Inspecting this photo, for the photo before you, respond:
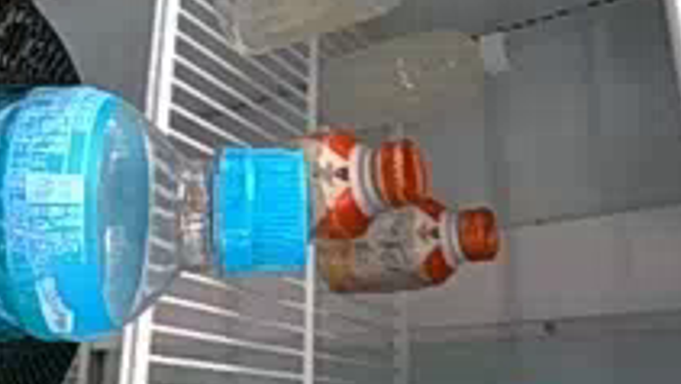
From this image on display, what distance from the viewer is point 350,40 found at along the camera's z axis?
64.8cm

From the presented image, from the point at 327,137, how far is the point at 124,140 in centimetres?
24.3

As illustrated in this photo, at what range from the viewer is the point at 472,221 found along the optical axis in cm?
48.9

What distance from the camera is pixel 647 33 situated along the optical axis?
2.085 feet

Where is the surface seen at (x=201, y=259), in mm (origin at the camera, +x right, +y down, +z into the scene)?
(-36, 18, 180)

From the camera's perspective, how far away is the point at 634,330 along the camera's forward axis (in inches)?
22.48

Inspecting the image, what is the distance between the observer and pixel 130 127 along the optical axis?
0.17 m

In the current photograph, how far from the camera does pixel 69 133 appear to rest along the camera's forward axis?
0.515 feet

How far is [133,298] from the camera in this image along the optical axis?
16.7 centimetres

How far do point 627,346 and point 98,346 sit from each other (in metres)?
0.63

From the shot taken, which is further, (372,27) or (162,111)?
(372,27)

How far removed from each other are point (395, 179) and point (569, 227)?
28.8 centimetres

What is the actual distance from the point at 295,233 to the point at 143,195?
3.8 centimetres

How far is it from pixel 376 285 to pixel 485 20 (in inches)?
11.47

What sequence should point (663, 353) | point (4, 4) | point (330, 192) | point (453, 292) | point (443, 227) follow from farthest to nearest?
point (453, 292), point (663, 353), point (443, 227), point (330, 192), point (4, 4)

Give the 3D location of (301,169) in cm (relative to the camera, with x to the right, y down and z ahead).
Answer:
(-1.0, -0.6, 17.9)

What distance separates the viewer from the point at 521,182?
0.66 metres

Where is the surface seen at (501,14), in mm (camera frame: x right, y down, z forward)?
(147, -163, 658)

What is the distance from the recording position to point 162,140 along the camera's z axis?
0.18 meters

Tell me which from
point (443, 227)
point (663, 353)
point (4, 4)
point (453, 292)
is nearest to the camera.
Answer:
point (4, 4)

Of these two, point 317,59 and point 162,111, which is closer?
point 162,111

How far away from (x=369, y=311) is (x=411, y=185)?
287 millimetres

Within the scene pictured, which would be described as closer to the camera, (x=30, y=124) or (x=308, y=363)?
(x=30, y=124)
